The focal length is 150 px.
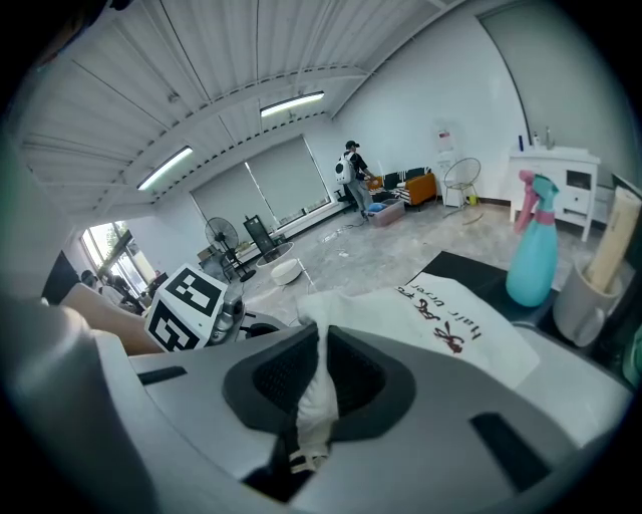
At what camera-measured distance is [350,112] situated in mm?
2841

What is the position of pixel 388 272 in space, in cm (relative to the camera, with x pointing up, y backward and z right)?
(-18.7, -143.2, 65.0)

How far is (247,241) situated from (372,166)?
3906 mm

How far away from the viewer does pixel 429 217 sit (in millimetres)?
1949

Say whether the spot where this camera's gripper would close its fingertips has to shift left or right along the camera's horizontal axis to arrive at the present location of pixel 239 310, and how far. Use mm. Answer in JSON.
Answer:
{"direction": "left", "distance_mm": 98}

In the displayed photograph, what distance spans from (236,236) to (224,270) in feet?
3.950

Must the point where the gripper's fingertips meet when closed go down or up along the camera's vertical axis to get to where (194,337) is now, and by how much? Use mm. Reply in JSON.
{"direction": "down", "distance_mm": 20}

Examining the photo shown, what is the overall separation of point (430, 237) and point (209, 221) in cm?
365.9

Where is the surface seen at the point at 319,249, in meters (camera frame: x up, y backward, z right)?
(0.076, -2.668, -0.065)

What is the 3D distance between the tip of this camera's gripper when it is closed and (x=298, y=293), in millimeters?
1775

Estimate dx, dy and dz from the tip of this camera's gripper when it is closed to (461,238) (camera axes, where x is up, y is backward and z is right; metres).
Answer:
(0.216, -1.173, 1.484)

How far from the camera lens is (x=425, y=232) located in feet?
5.554

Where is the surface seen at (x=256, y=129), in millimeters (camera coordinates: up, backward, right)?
(2858, -2730, -1531)

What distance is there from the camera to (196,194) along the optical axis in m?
3.226

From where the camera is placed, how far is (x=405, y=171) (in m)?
2.594

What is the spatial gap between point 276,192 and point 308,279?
295.9cm

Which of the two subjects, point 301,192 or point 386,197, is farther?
point 301,192

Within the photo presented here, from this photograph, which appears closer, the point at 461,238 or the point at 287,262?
the point at 461,238

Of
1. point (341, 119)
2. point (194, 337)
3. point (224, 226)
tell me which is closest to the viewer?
point (194, 337)

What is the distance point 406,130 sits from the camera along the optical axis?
2.050m

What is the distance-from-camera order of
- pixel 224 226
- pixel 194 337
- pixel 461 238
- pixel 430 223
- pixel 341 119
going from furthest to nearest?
pixel 341 119, pixel 224 226, pixel 430 223, pixel 461 238, pixel 194 337

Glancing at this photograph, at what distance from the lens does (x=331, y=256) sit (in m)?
2.244

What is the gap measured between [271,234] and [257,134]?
2.625 meters

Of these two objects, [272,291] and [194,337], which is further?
[272,291]

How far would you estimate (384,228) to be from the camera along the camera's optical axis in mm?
2285

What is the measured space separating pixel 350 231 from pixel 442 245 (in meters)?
1.641

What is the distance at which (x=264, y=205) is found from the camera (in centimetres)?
387.3
